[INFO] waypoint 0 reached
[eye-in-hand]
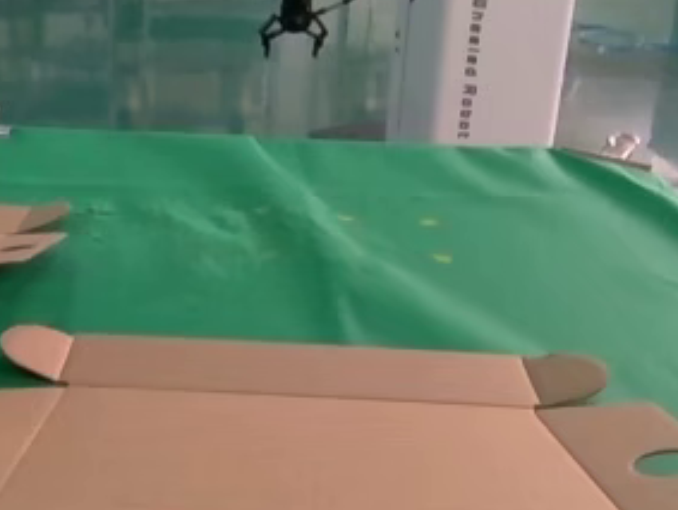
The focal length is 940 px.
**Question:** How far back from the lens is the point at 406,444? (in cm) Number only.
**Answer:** 41.7

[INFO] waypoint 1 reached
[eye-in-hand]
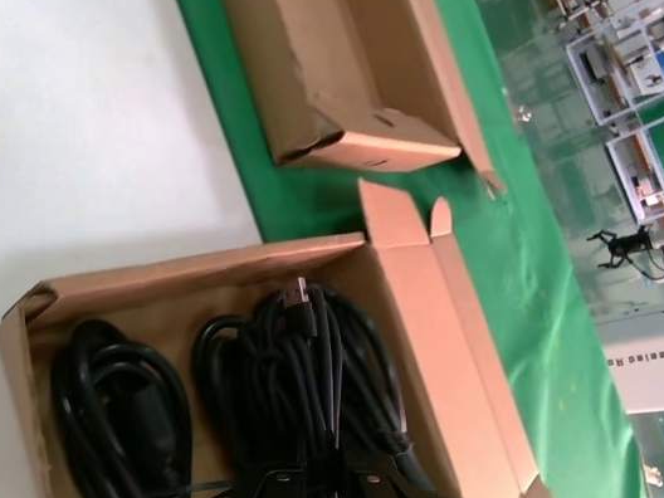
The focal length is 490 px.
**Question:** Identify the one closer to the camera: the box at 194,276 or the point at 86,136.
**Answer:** box at 194,276

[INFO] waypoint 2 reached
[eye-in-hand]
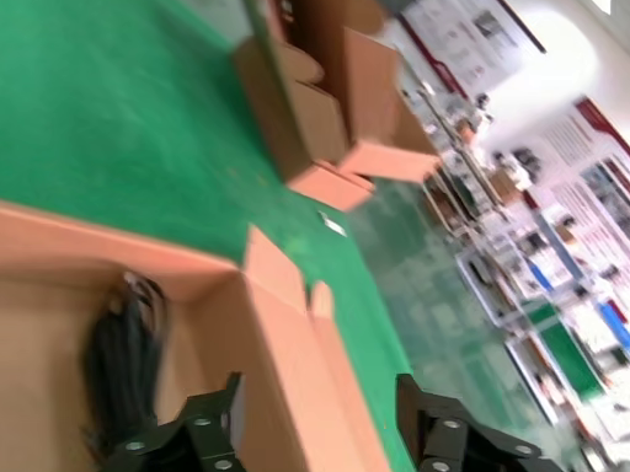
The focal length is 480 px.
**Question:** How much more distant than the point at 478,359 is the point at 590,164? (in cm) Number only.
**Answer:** 177.2

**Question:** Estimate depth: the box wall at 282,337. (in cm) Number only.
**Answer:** 34.5

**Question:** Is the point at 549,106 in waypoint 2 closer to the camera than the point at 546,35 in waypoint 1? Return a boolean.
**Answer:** false

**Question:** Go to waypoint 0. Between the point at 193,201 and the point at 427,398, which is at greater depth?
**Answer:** point at 193,201

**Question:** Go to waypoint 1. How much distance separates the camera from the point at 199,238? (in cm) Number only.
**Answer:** 26.4

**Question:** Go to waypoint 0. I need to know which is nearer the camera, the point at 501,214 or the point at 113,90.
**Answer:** point at 501,214

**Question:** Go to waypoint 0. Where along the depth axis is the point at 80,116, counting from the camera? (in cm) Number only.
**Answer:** 303.0

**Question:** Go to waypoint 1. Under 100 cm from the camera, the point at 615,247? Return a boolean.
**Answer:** false

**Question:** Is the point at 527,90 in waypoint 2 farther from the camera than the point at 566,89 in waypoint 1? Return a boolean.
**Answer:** true

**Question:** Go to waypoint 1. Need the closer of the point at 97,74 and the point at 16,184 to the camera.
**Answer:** point at 16,184

